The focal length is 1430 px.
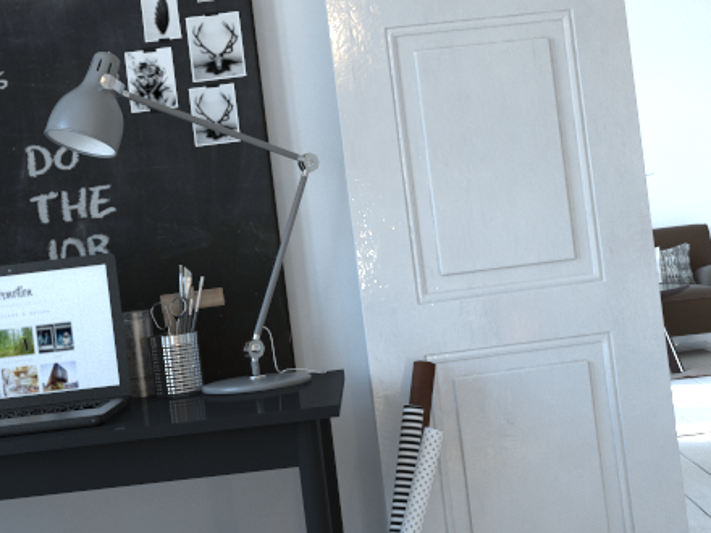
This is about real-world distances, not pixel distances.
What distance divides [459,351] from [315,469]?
0.68 m

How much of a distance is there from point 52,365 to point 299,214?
70 centimetres

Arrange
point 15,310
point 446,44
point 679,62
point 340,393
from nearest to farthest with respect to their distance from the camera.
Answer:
1. point 340,393
2. point 15,310
3. point 446,44
4. point 679,62

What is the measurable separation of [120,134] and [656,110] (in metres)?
7.95

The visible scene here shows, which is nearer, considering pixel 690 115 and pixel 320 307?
pixel 320 307

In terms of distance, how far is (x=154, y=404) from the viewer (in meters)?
2.87

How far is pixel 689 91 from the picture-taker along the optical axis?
1025 cm

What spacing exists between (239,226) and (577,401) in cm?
84

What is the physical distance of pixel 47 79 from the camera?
322 cm

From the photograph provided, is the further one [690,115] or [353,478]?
[690,115]

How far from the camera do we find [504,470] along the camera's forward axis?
3155mm

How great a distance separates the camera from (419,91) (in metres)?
3.12

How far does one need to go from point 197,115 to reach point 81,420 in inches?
35.2

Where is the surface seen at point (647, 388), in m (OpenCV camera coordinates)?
(0.64, 0.27, 3.20)

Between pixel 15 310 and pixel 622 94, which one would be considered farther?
pixel 622 94

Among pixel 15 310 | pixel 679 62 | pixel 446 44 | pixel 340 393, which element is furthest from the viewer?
pixel 679 62

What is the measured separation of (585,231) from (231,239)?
0.79 m

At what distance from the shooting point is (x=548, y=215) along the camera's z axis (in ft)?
10.4

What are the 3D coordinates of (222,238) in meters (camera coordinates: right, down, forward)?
(-0.30, -0.06, 3.22)

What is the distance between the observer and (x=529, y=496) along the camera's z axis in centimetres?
316

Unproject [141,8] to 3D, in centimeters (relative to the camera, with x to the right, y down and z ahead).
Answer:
(-49, -58, 321)

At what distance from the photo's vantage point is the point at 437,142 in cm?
313

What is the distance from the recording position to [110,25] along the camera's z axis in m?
3.22
